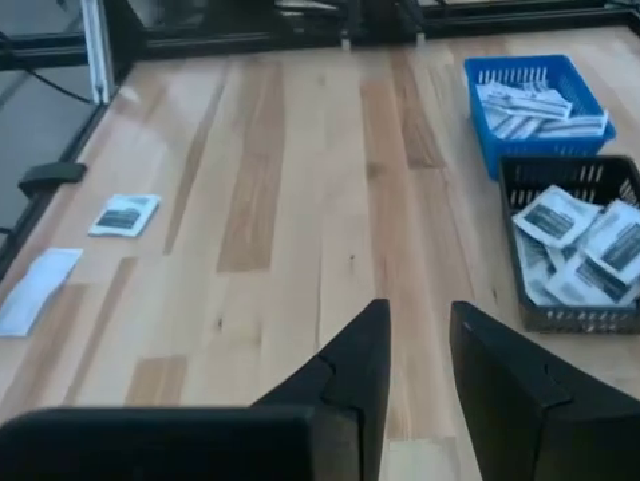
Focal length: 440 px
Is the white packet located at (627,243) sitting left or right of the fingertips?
My answer: right.
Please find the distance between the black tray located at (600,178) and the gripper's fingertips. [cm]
The black tray located at (600,178) is 32.1 centimeters away.
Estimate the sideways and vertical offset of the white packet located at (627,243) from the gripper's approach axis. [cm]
The sideways and vertical offset from the gripper's axis to the white packet located at (627,243) is 16.6 centimeters right and 5.3 centimeters down.
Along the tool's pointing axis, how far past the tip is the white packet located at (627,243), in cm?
Roughly 19.8 centimeters.
